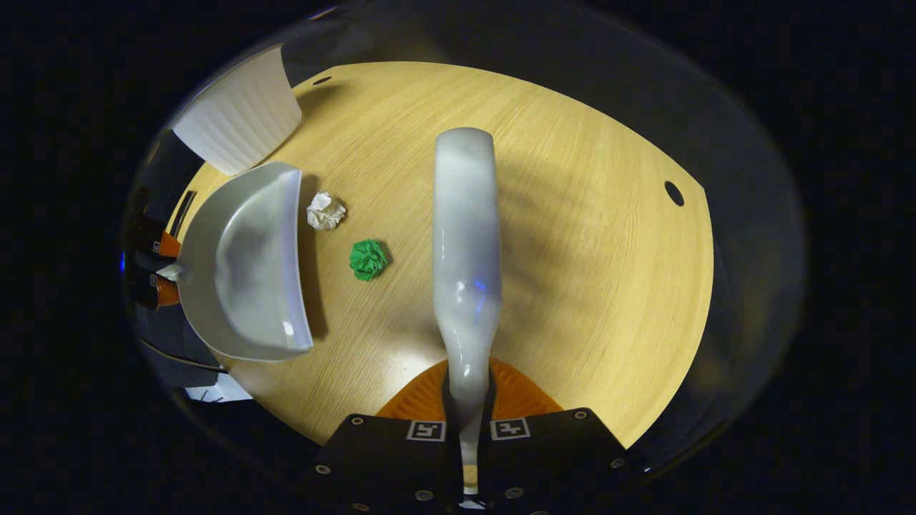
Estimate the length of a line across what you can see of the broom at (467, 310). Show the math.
True size ~ 3.0 cm
Endpoints: (434, 310), (499, 310)
Size in pixels = 499 - 434 = 65 px
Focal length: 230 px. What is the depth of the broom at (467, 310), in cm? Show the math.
Distance = focal length * true size / size in pixels = 230 * 3.0 / 65 = 10.6 cm
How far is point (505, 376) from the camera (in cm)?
10.5
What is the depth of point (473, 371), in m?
0.098
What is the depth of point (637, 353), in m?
0.167
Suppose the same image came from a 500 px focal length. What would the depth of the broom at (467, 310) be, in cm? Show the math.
Distance = focal length * true size / size in pixels = 500 * 3.0 / 65 = 23.1 cm
